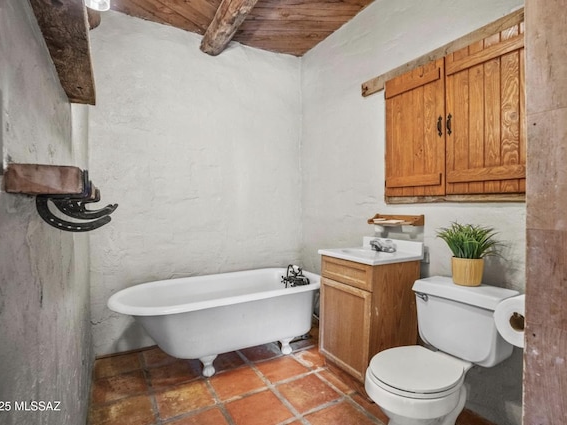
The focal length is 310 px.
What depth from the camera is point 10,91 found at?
0.65 meters

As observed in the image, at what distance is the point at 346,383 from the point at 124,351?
180 centimetres

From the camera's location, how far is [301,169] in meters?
3.43

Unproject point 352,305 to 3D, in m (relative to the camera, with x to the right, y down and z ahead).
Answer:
(0.45, 0.61, 2.02)

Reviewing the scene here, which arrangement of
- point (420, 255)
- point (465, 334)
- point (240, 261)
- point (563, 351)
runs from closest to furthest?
point (563, 351) → point (465, 334) → point (420, 255) → point (240, 261)

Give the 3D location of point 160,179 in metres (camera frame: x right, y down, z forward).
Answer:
(-1.07, -0.29, 2.77)

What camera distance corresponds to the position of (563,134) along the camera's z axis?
0.55 meters

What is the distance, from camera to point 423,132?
2.07 m

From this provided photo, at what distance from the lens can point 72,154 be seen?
5.27ft

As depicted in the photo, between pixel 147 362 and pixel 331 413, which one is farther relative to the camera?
pixel 147 362

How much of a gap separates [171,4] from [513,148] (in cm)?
262

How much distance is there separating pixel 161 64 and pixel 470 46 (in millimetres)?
2394

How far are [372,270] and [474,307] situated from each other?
556 mm

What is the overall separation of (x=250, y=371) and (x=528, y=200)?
2.16 metres

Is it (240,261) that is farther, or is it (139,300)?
(240,261)

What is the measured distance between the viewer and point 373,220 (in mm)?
2362

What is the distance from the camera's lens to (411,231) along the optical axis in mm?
2199

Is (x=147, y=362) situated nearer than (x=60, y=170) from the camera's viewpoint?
No

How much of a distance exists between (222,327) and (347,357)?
0.87 m

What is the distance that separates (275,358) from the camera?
2.45m

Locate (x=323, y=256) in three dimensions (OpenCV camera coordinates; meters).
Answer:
(0.30, 0.33, 2.32)

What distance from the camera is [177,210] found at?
2837 mm

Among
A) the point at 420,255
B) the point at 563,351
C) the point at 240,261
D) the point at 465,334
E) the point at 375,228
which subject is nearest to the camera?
the point at 563,351
